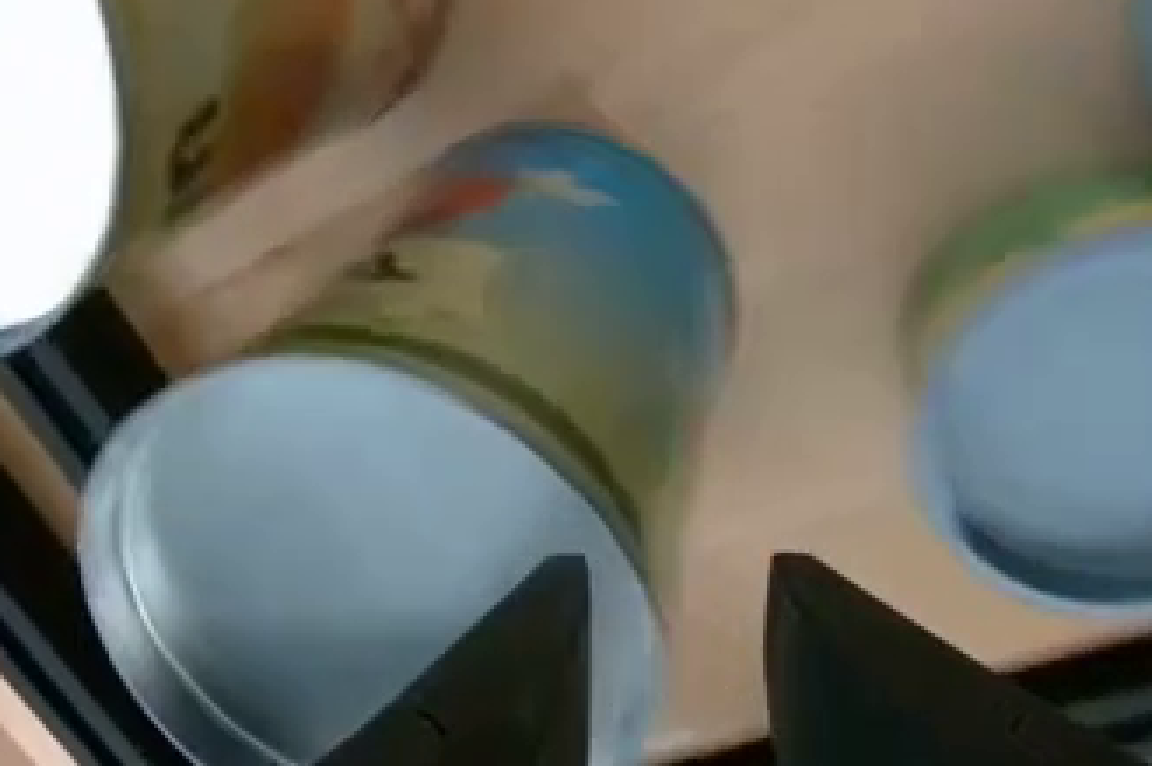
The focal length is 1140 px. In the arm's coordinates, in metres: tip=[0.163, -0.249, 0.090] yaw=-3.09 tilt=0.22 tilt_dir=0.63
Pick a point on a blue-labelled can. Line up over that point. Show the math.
Blue-labelled can: pixel (383, 529)
Where the gripper would land: (683, 531)
Error right in the picture ≈ -0.028 m
Error up in the picture ≈ 0.004 m
Picture right, in the arm's axes = (cos(yaw), sin(yaw)) = (cos(-3.09), sin(-3.09)) = (-0.999, -0.052)
Picture up, in the arm's axes = (-sin(yaw), cos(yaw)) = (0.052, -0.999)
Move = error right × picture right + error up × picture up = -0.028 × (-0.999, -0.052) + 0.004 × (0.052, -0.999) = (0.028, -0.003) m
New position = tip + move = (0.163, -0.249) + (0.028, -0.003) = (0.191, -0.252) m
Length of the move = √(0.028² + (-0.003)²) = 0.028 m
Already lined up (within 0.02 m)? 0.028 ≥ 0.02, so no
